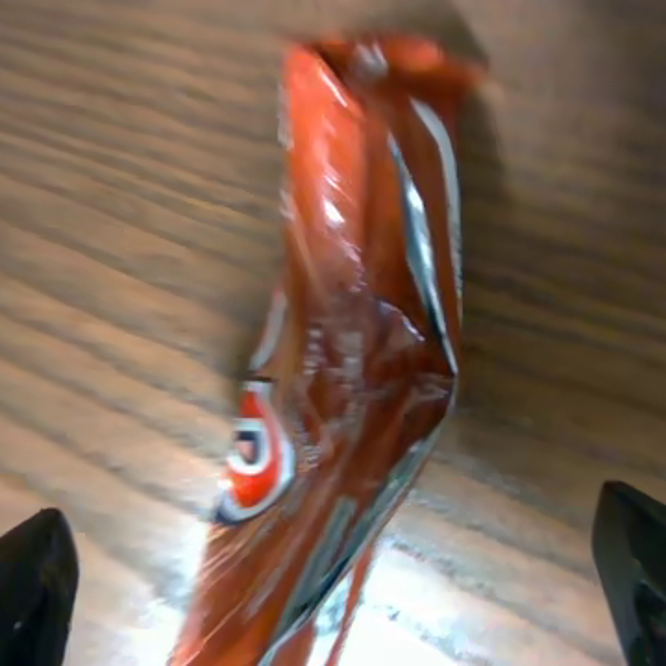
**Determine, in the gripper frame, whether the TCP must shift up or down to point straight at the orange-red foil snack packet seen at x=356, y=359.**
up

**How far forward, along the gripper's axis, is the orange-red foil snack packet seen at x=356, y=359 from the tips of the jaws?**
~2.0 cm

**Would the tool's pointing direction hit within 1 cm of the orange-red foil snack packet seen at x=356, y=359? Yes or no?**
no

